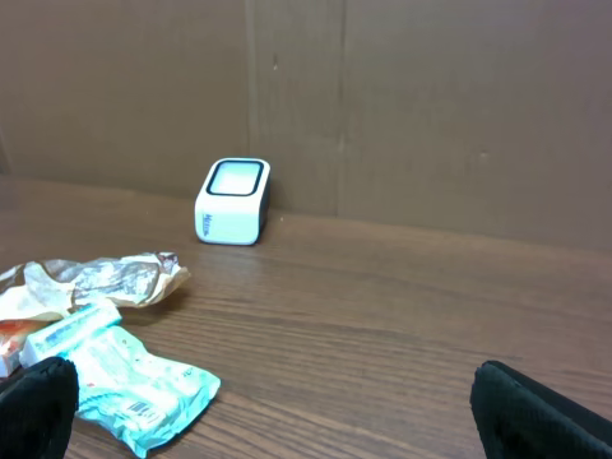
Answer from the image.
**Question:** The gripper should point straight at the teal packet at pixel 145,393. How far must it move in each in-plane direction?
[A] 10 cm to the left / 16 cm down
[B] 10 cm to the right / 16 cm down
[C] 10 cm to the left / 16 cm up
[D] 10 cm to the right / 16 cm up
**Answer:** [A] 10 cm to the left / 16 cm down

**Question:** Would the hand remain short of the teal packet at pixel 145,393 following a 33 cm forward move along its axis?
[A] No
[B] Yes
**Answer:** [A] No

